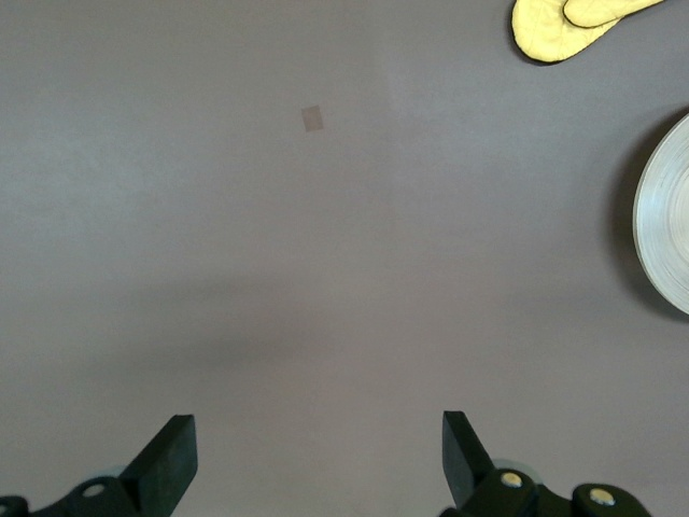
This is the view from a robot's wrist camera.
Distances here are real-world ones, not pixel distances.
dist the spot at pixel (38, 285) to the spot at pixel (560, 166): 73 centimetres
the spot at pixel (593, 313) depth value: 57 centimetres
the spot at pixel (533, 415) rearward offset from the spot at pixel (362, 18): 8 centimetres
